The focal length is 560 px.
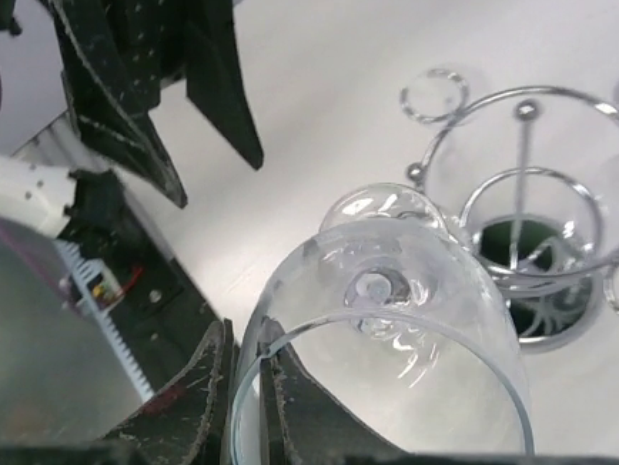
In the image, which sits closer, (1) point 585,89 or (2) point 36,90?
(1) point 585,89

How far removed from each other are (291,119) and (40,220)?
347 millimetres

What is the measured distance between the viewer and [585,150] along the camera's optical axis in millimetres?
635

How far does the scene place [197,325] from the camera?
2.158ft

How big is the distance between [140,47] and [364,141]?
434 millimetres

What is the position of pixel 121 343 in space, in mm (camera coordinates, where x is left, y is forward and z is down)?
(233, 674, 137)

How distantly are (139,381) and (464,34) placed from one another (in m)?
0.596

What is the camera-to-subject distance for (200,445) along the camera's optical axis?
0.068 metres

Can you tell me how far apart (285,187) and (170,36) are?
399mm

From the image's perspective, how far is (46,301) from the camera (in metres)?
0.733

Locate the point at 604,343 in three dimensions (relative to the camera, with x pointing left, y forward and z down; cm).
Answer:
(-28.0, 54.8, 10.6)

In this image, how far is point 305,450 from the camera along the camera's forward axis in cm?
6.9

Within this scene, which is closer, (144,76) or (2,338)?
(144,76)

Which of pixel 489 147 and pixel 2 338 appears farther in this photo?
pixel 2 338

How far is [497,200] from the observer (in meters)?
0.636

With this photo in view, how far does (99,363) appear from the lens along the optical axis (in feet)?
2.201

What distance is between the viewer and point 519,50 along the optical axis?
2.334 feet
